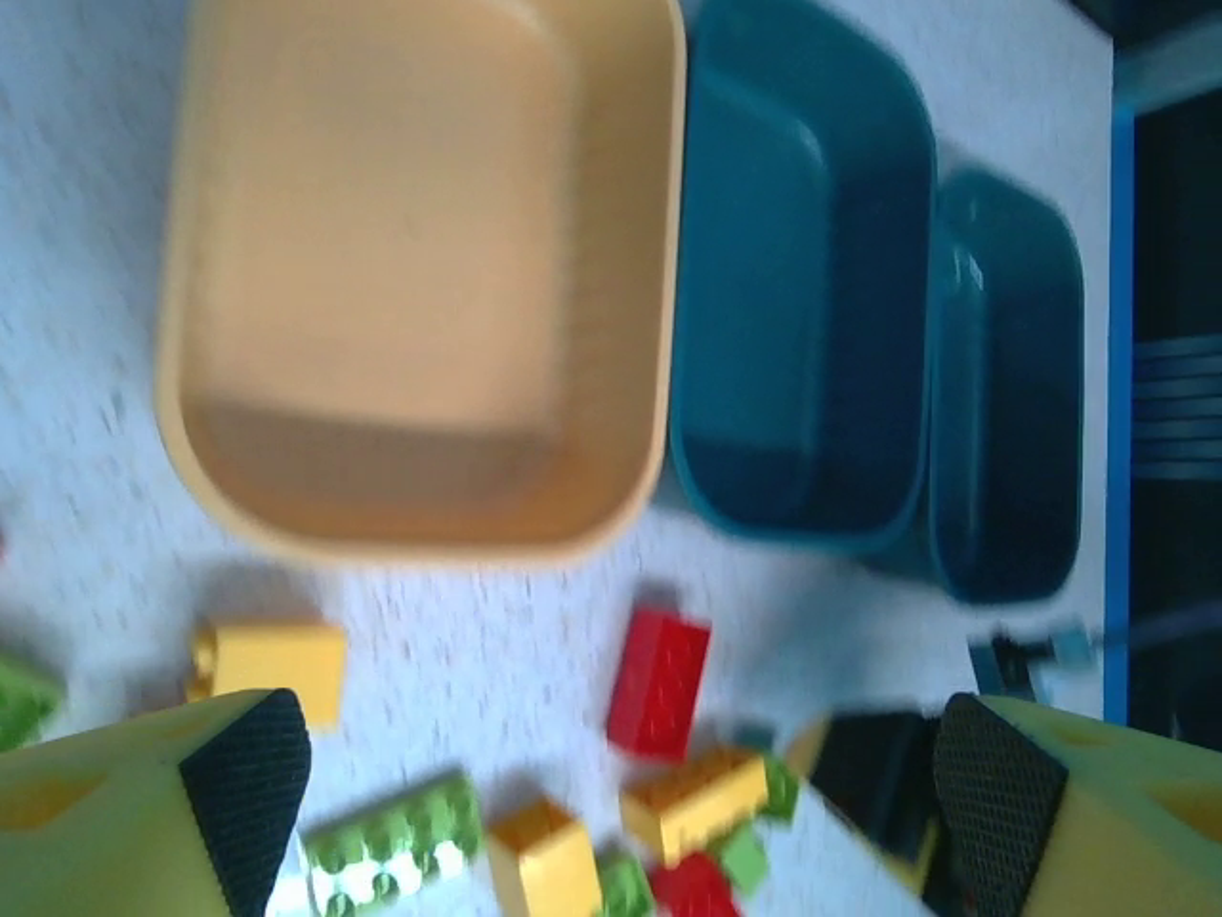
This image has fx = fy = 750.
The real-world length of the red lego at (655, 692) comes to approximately 0.065 m.
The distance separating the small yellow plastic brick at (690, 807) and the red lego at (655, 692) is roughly 0.053 m.
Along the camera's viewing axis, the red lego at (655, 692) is 0.328 m out.
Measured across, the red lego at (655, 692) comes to 0.037 m.
